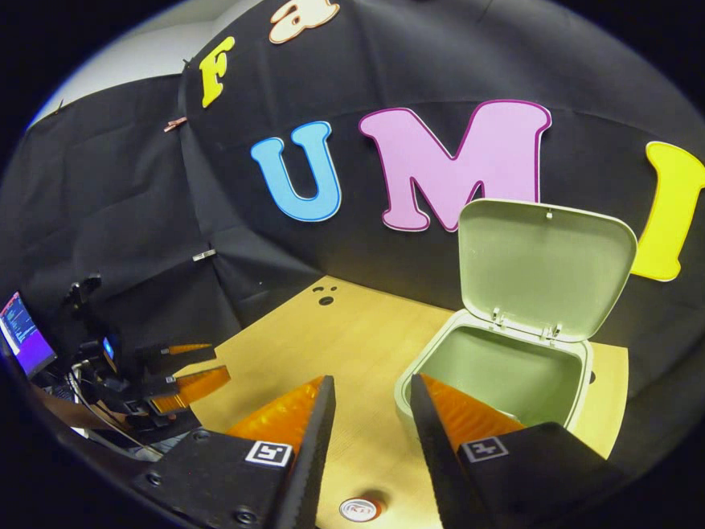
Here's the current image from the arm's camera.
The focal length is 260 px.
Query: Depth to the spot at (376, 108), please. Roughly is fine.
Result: About 42 cm
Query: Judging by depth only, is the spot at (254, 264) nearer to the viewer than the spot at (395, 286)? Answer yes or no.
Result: No
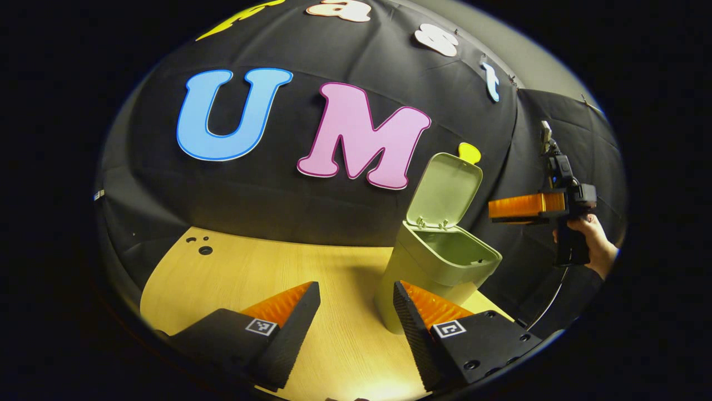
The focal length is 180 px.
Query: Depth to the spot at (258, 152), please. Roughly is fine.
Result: About 41 cm
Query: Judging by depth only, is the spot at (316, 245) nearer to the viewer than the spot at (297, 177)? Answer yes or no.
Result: No
